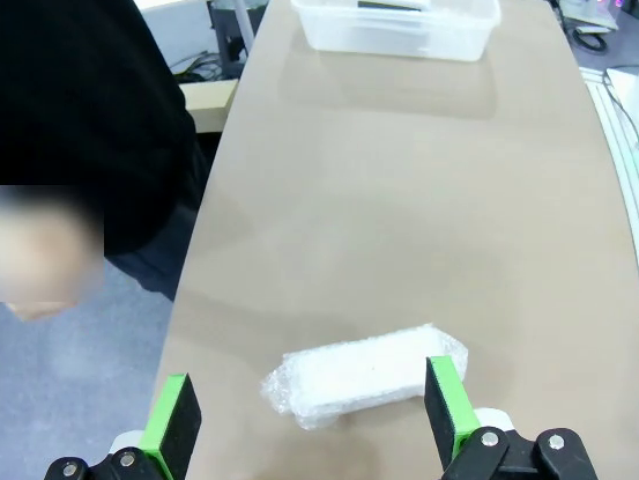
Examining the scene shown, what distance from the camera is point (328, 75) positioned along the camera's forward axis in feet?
2.096

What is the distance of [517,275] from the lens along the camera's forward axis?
0.464 meters

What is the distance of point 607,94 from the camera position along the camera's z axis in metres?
0.769

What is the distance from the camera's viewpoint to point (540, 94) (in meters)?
0.594

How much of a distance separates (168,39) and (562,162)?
242.4cm

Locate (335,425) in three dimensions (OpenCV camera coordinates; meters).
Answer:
(0.018, 0.192, 0.408)

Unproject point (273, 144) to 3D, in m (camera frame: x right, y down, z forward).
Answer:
(-0.065, -0.136, 0.582)

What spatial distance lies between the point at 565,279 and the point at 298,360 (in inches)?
13.36

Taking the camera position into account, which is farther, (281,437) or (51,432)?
(51,432)

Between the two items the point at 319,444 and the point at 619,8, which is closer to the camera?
the point at 319,444

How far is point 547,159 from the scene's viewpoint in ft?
1.760

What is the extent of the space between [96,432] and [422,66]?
61.68 inches

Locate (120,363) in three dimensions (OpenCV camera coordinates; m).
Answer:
(-0.762, 0.470, 1.440)

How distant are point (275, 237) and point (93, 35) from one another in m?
0.355

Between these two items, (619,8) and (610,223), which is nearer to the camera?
(610,223)

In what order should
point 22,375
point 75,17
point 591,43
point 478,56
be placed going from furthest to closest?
point 591,43 → point 22,375 → point 478,56 → point 75,17

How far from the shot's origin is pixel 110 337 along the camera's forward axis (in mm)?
1493

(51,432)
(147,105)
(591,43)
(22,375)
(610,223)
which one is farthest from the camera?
(591,43)

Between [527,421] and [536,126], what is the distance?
16.53 inches

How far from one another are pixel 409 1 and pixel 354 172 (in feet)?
1.091

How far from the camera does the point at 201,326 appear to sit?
1.537 feet

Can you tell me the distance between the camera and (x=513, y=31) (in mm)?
672

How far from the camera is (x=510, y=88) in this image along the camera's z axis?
23.72 inches
